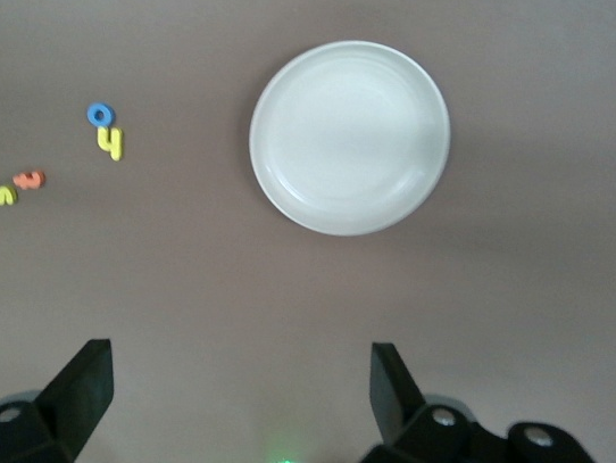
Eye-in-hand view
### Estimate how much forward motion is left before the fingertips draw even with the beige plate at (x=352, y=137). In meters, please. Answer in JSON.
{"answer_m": 0.306}

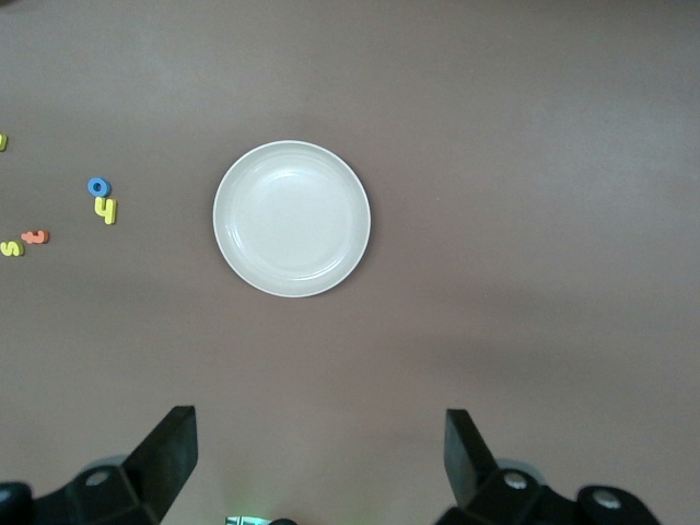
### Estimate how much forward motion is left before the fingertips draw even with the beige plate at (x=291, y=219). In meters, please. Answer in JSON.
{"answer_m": 0.403}

